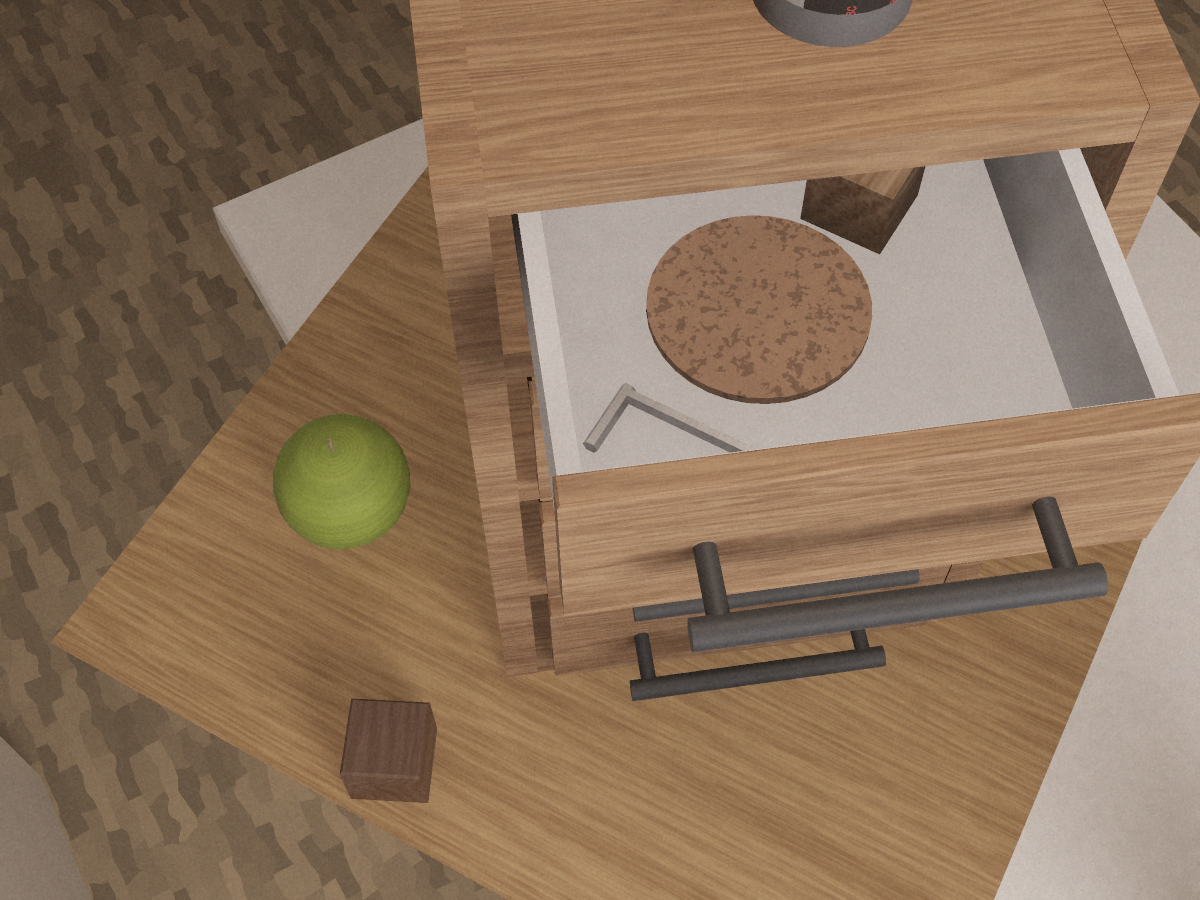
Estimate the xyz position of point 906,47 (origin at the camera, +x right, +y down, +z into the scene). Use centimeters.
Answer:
(10.7, -14.0, 52.9)

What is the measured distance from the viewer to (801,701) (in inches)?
33.43

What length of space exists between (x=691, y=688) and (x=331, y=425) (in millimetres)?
254

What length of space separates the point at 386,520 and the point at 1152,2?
19.58 inches

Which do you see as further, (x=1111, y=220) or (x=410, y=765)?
(x=410, y=765)

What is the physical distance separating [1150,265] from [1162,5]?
1272 millimetres

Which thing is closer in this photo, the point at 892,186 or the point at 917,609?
the point at 917,609

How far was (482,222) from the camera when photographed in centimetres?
51.6

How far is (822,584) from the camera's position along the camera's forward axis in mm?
705

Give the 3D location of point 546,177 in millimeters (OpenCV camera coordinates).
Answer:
(-18, -90, 502)

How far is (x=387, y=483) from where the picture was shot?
0.86 m

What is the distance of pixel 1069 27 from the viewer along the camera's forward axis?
534 millimetres

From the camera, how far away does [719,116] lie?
1.685 ft

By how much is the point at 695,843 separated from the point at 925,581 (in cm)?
18.5

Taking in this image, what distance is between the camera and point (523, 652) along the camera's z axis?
2.729ft

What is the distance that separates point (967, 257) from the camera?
604 mm

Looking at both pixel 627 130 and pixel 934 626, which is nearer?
pixel 627 130
